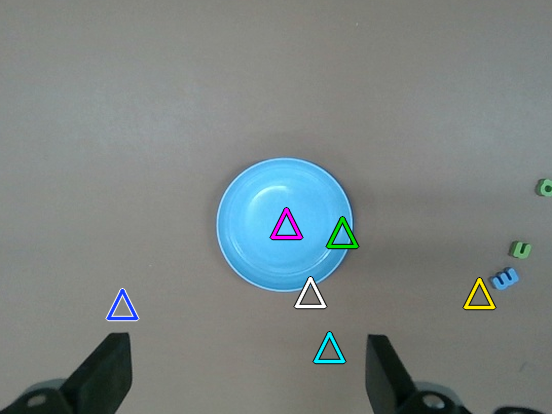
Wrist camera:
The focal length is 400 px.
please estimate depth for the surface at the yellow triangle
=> 63.0 cm
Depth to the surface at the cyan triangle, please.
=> 63.9 cm
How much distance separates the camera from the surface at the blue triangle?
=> 62.7 cm
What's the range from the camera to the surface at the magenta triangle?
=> 60.7 cm
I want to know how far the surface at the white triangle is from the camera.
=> 62.7 cm
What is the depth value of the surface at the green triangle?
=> 59.8 cm
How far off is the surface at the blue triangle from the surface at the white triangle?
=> 29.8 cm
